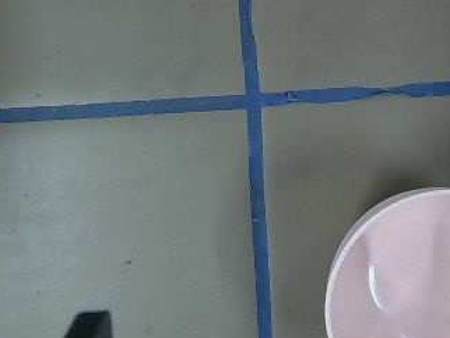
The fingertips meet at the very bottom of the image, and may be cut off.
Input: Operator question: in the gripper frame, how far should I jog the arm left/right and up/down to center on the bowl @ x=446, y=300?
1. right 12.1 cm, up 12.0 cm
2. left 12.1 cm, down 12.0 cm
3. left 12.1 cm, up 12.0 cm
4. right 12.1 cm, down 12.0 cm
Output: 4. right 12.1 cm, down 12.0 cm
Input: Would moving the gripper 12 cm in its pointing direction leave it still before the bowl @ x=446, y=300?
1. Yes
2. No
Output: 1. Yes
